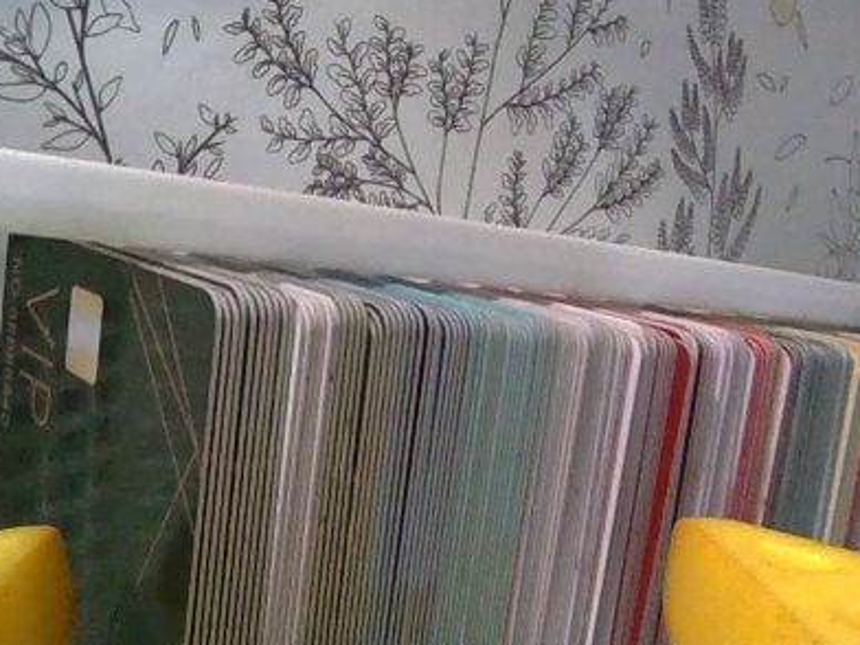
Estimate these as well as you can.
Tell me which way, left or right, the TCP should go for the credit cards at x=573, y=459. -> right
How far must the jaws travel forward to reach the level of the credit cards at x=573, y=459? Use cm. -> 2.0 cm
